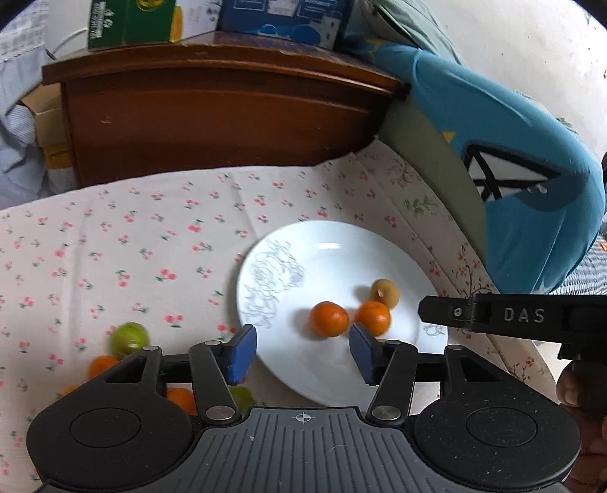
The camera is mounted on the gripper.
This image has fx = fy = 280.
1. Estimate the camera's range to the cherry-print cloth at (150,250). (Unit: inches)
9.7 in
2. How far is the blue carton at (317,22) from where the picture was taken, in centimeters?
38.3 cm
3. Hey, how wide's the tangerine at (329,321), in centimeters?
3.2 cm
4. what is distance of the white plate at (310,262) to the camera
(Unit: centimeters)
28.4 cm
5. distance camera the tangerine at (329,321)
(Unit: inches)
8.6 in
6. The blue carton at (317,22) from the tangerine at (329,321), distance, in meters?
0.514 m
